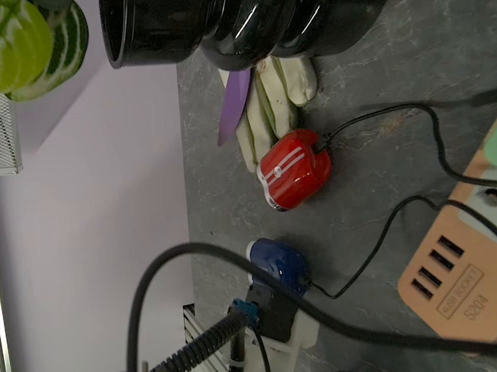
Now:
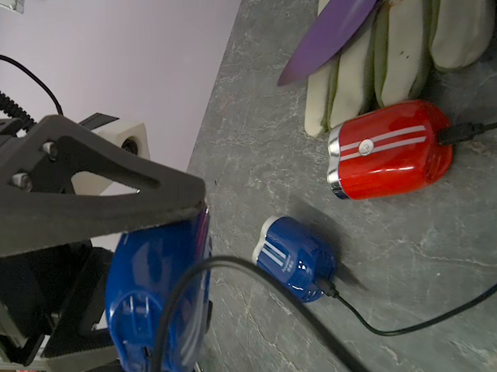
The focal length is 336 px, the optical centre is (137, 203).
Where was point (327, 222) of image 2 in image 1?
[289, 230]
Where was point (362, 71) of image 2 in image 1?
[261, 119]
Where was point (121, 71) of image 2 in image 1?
[108, 177]
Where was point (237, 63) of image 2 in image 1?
[192, 136]
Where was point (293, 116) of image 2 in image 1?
[239, 162]
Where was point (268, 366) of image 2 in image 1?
[301, 366]
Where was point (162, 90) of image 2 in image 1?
[145, 177]
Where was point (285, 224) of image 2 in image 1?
[260, 245]
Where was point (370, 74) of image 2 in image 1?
[266, 120]
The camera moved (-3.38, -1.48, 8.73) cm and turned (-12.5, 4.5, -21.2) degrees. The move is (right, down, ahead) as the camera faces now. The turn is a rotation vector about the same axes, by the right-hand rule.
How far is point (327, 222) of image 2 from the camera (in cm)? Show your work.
In image 1: (289, 230)
Lens distortion: small
With the camera's turn undone = (289, 230) rotated by (12.5, -4.5, 21.2) degrees = (251, 205)
Disparity in x = 251 - 327 = -76 px
Pixels from centre = 251 - 137 = 114 px
Depth = (focal length · move right - pixels from centre · move ahead) / disparity = (336 · (-3.38) - 114 · 8.73) / (-76) = (-1135.68 - 995.22) / (-76) = -2130.9 / (-76) = 28.0 cm
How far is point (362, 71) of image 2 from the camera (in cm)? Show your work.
In image 1: (261, 119)
Lens distortion: small, but non-square pixels can throw off triangulation
Depth ≈ 25.9 cm
